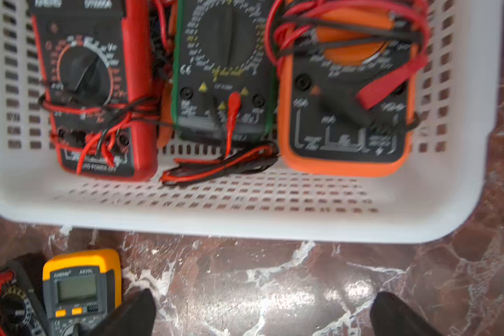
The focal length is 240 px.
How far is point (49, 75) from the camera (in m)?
0.19
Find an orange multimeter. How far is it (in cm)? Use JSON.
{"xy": [350, 36], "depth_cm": 13.6}
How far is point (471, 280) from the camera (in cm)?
23.7
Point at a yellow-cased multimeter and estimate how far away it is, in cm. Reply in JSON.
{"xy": [82, 276], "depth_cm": 25.6}
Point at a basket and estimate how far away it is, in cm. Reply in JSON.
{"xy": [411, 206], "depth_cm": 15.1}
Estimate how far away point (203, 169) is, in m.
0.19
